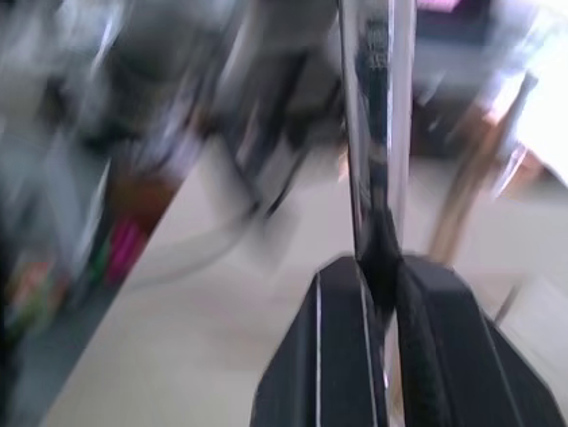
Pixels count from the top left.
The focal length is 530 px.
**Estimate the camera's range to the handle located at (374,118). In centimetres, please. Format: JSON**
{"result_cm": 8.6}

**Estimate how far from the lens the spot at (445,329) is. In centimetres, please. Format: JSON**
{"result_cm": 6.8}

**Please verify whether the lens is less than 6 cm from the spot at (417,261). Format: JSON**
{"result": false}

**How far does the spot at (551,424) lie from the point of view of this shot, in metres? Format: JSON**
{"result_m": 0.059}

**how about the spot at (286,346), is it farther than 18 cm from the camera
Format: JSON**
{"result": false}

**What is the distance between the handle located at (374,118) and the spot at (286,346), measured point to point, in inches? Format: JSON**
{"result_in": 1.5}

